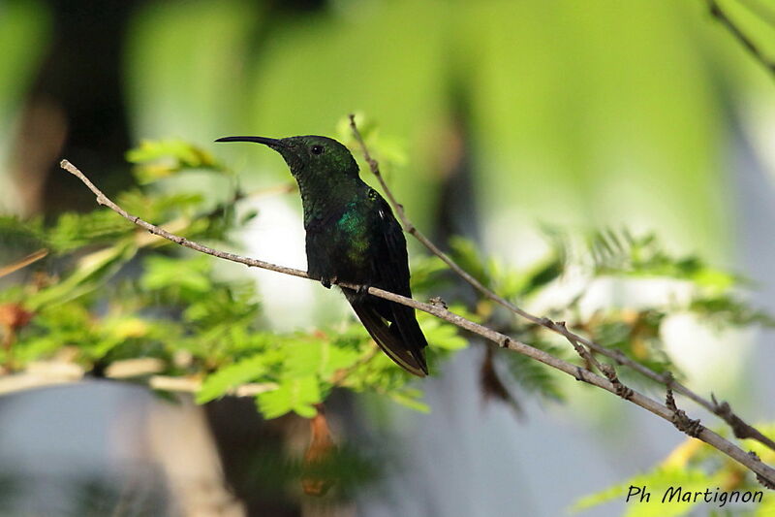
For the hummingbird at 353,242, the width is thirty-five millimetres.
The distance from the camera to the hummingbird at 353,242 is four hundred ninety-three millimetres.
